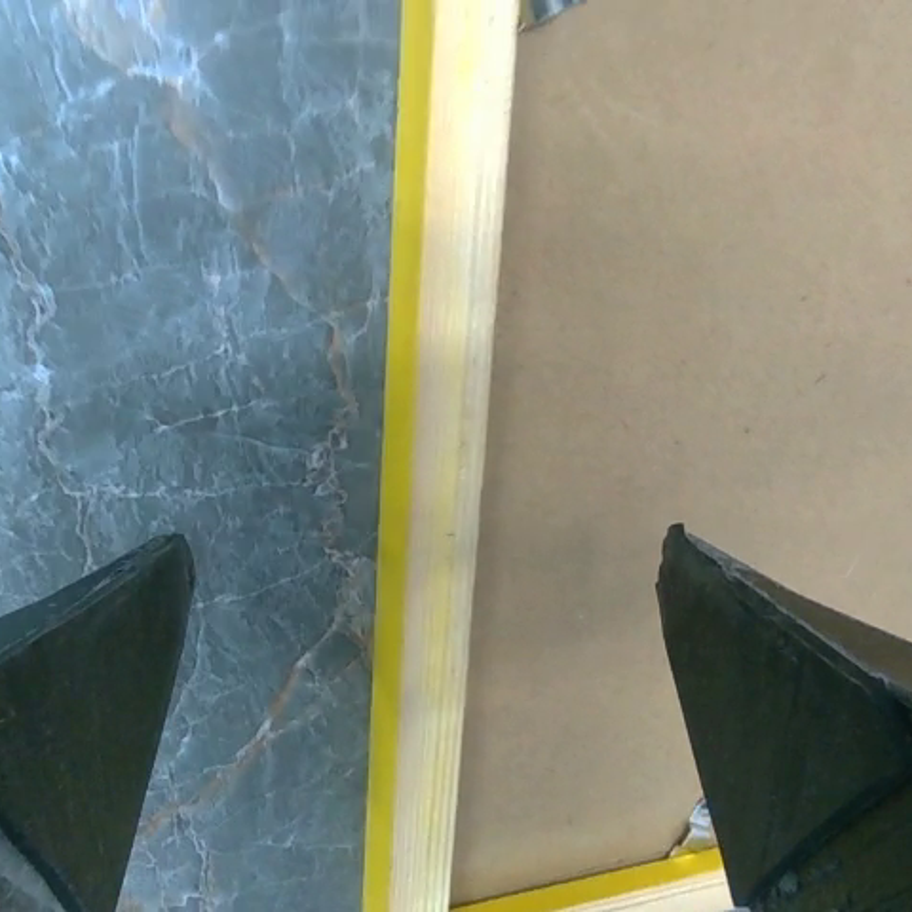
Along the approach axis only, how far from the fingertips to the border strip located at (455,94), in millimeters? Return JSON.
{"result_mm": 63}
